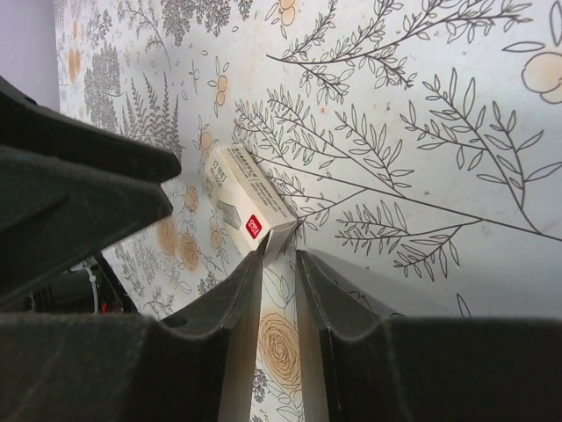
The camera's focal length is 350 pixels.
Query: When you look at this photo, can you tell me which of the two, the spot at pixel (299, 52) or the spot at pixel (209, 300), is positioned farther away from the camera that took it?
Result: spot at pixel (299, 52)
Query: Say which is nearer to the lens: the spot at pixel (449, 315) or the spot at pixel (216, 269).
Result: spot at pixel (449, 315)
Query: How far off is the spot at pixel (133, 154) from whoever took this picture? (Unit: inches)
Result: 7.1
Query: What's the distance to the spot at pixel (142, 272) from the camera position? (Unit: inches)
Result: 13.1
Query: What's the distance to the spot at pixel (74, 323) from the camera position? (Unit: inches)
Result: 1.3
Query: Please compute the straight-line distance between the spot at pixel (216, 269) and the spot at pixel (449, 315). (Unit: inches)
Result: 5.7
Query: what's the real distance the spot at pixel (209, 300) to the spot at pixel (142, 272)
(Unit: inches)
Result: 10.6
